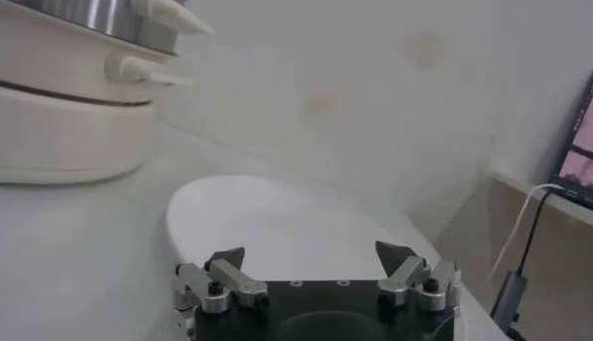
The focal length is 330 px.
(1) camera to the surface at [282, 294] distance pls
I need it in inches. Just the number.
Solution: 6.1
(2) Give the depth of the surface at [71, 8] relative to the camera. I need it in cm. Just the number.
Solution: 25.0
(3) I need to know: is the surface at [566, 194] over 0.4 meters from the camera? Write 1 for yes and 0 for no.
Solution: 1
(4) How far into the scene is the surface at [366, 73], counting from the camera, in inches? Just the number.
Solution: 25.5
